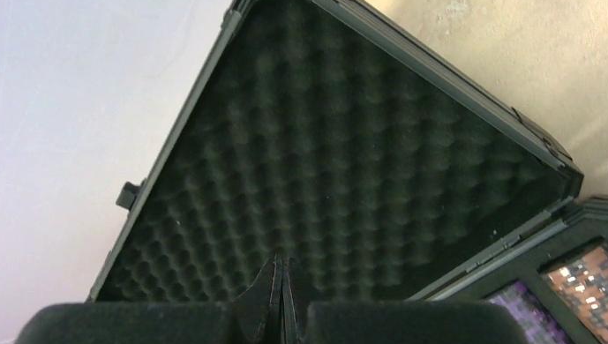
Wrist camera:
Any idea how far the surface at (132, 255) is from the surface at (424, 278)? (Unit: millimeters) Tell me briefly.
Best guess: 222 millimeters.
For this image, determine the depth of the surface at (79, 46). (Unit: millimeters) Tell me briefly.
Approximately 352 millimeters.
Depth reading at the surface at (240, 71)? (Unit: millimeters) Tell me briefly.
Looks like 194 millimeters.
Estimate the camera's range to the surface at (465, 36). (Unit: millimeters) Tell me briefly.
Close to 299 millimeters.
